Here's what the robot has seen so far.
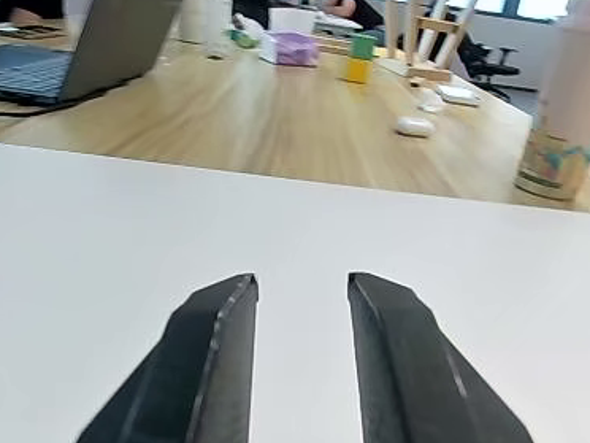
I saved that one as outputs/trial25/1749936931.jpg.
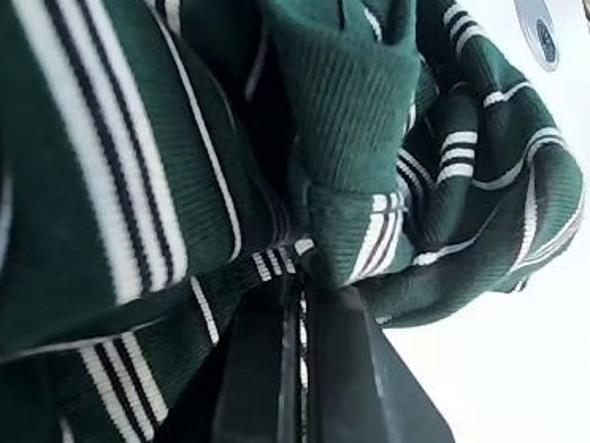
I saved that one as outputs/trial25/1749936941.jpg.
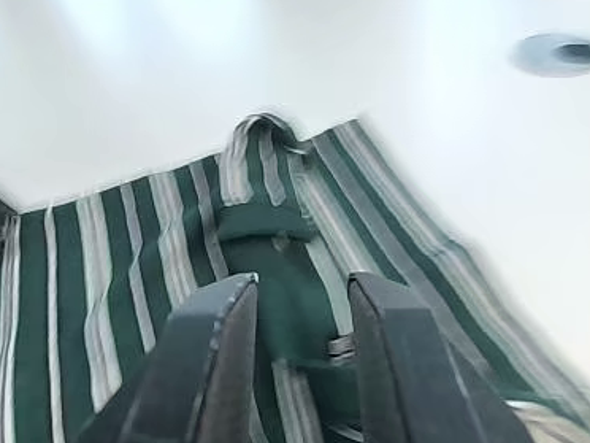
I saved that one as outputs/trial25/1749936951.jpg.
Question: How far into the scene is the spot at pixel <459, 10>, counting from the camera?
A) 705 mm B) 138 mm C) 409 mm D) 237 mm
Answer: C

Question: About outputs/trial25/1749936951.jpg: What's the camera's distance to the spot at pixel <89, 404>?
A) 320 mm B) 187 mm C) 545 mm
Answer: B

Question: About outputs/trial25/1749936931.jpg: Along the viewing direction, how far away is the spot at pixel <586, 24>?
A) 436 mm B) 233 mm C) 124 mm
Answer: A

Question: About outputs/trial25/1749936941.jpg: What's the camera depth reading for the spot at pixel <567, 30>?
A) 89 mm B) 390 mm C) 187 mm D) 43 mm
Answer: B

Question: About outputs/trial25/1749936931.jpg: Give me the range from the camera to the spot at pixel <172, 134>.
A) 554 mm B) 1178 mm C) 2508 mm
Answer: A

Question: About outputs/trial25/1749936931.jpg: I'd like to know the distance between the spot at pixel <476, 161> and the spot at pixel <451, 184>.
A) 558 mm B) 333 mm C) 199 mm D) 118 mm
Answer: D

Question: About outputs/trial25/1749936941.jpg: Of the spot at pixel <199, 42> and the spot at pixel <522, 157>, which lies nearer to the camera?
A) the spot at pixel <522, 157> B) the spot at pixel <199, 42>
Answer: B

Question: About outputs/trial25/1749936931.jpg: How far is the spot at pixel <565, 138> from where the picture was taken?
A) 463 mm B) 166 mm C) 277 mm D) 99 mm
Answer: A

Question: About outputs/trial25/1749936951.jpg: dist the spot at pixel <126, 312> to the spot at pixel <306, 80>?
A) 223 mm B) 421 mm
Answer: A

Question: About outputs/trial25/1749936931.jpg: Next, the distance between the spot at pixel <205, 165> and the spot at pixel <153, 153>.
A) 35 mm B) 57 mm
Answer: B

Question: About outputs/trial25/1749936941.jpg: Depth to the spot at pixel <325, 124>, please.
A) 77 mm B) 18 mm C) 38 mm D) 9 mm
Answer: A

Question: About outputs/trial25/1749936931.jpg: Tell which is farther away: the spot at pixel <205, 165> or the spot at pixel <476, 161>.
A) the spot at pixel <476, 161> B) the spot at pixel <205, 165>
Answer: A

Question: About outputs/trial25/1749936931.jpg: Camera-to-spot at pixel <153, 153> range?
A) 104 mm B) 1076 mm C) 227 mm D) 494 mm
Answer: D

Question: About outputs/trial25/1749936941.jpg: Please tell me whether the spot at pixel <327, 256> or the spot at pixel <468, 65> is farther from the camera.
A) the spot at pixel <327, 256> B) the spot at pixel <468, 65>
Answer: B

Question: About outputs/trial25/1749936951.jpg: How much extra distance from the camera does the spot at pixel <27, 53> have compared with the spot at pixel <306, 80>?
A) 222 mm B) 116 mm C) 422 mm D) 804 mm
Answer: B

